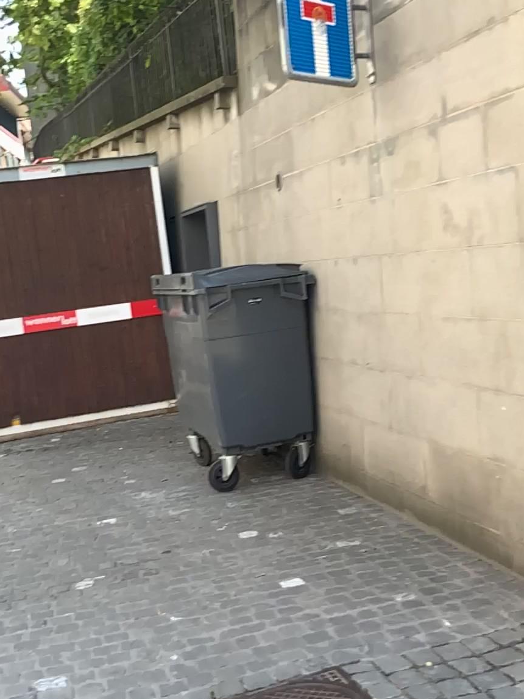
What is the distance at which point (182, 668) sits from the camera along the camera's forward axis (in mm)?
3453

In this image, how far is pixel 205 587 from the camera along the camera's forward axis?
13.9ft

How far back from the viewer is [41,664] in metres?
3.60

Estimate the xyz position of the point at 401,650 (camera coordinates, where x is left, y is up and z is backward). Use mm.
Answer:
(-477, -1027, -3399)

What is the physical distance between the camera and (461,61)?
3.99m

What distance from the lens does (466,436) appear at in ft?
14.0

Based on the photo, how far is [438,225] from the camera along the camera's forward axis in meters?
4.34

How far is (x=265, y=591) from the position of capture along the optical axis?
4.09 meters

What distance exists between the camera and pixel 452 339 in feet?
14.1

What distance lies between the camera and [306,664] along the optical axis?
3.38 metres
